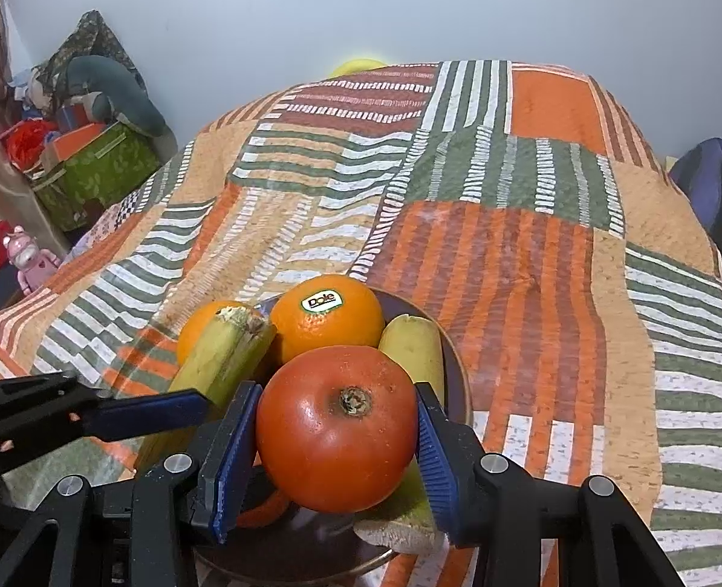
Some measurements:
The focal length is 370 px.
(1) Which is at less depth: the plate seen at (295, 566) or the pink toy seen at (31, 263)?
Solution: The plate
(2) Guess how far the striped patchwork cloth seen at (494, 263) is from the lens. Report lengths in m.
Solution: Around 0.263 meters
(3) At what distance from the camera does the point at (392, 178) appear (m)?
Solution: Around 0.341 meters
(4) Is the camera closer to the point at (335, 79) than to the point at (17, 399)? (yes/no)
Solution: No
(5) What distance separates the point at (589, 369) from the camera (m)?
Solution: Around 0.179 meters
